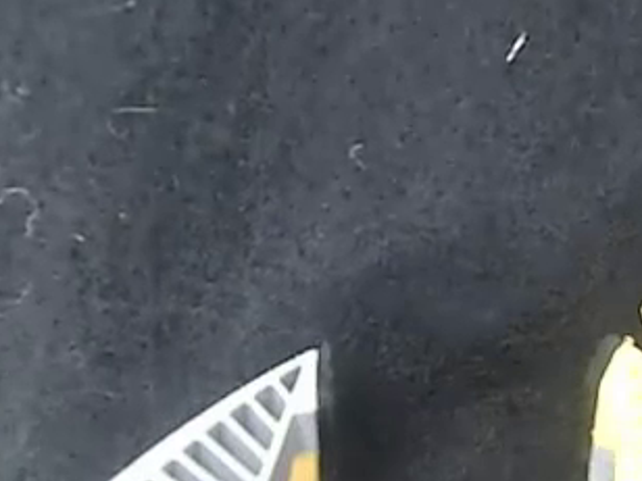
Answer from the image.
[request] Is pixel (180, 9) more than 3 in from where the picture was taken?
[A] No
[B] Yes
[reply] B
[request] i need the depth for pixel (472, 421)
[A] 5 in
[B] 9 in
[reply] A
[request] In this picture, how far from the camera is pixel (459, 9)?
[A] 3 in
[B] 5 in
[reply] B
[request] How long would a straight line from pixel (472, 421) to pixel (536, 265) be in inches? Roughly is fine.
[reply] 1 in
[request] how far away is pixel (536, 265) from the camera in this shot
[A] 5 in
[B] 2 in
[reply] A
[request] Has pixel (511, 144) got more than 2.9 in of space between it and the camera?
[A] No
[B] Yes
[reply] B
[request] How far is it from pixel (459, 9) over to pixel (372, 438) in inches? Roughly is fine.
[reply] 2 in
